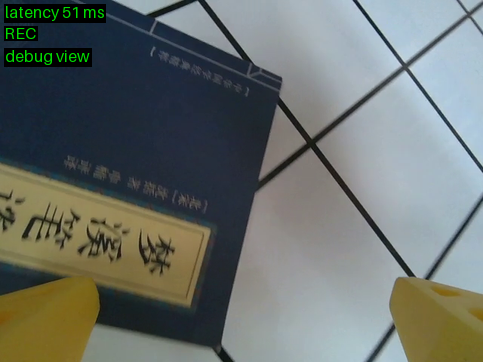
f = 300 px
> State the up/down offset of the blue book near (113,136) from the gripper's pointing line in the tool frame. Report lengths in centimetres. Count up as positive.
3.5
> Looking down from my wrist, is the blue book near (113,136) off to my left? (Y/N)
Y
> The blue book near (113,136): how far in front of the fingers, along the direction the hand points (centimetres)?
4.9
